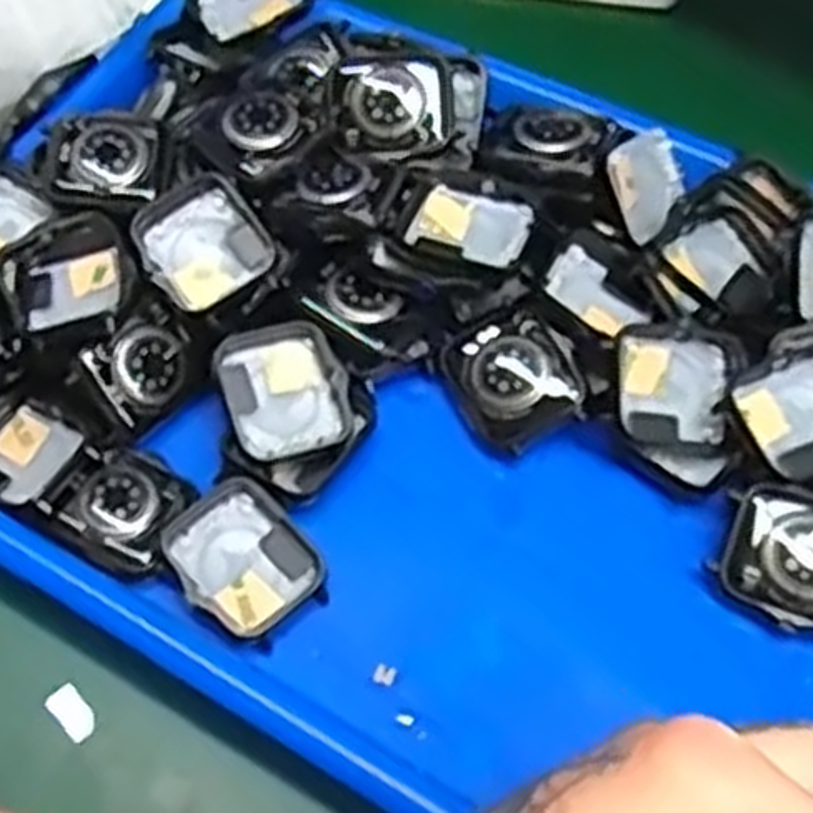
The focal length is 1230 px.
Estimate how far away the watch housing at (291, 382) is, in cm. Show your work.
Edge pixels: (268, 327), (303, 455)
Physical size ~ 4.2 cm
Apparent size = sqrt((303 - 268)**2 + (455 - 327)**2) = 133 px
Depth = focal length * physical size / apparent size = 1230 * 4.2 / 133 = 38.8 cm
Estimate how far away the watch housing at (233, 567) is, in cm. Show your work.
Edge pixels: (194, 503), (286, 618)
Physical size ~ 4.4 cm
Apparent size = sqrt((286 - 194)**2 + (618 - 503)**2) = 147 px
Depth = focal length * physical size / apparent size = 1230 * 4.4 / 147 = 36.8 cm
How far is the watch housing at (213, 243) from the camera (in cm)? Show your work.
Edge pixels: (149, 279), (254, 212)
Physical size ~ 4.0 cm
Apparent size = sqrt((254 - 149)**2 + (279 - 212)**2) = 125 px
Depth = focal length * physical size / apparent size = 1230 * 4.0 / 125 = 39.4 cm
